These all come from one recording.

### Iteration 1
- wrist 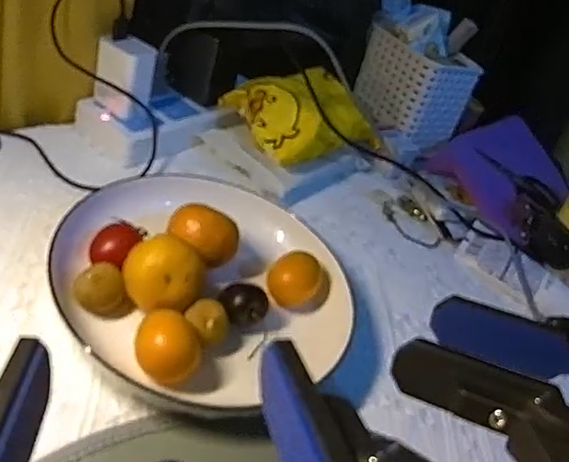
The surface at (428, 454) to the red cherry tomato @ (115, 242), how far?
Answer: 8.6 inches
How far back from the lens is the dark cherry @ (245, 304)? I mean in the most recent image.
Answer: 11.1 inches

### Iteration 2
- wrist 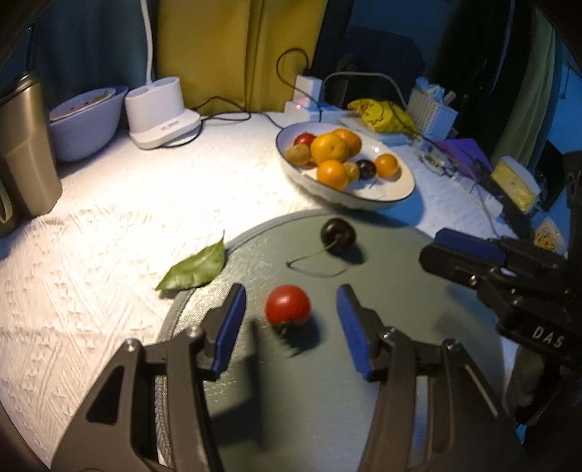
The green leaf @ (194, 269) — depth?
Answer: 5.7 inches
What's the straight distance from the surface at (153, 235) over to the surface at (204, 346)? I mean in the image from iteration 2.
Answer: 5.0 inches
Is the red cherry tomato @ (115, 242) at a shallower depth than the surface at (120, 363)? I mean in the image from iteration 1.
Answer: No
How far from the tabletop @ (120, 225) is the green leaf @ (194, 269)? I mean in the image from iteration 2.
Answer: 3.6 inches
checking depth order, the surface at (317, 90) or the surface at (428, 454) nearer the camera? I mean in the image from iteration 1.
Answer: The surface at (428, 454)
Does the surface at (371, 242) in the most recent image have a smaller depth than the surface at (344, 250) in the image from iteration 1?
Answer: Yes
